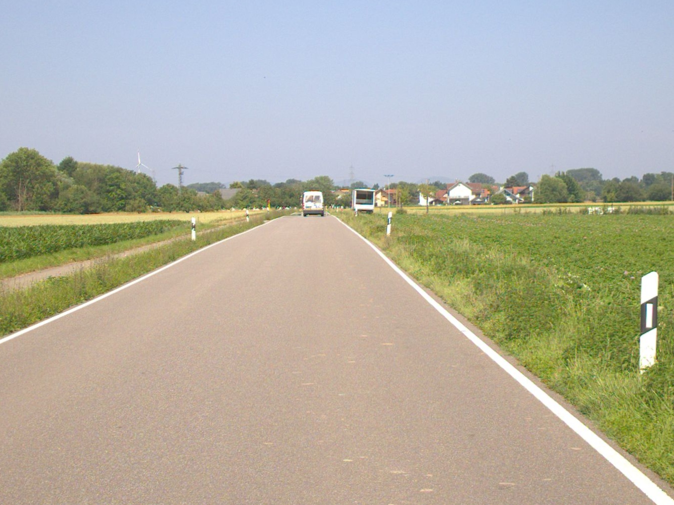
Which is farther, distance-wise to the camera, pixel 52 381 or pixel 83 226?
pixel 83 226

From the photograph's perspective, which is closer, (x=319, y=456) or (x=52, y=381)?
(x=319, y=456)

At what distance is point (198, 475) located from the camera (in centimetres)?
964

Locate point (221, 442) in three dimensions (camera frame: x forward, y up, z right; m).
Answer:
(10.73, -1.18, -0.72)

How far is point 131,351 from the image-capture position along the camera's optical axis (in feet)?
59.7

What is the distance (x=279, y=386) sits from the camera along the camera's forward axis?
14.2 meters

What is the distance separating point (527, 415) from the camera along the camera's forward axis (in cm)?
1248

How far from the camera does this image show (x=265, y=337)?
19.2 m

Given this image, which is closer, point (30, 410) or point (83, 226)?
point (30, 410)

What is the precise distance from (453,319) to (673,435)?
11.9 m

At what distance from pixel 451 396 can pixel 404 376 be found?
1.59 meters

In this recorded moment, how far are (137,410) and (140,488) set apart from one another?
142 inches

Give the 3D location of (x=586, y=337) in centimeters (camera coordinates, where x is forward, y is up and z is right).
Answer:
(1575, -77, 228)

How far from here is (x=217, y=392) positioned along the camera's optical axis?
13.7 meters

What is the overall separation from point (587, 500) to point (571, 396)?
4851 millimetres

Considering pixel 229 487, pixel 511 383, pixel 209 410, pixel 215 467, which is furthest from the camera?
pixel 511 383

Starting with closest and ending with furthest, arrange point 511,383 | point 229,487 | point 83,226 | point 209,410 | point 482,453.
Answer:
1. point 229,487
2. point 482,453
3. point 209,410
4. point 511,383
5. point 83,226

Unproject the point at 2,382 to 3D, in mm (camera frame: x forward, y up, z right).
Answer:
(15382, -1152, -2981)

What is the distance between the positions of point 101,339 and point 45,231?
4026cm

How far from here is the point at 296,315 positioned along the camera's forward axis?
2288cm

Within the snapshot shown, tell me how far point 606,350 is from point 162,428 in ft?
15.4

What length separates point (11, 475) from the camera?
32.5 feet

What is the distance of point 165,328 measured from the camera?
841 inches
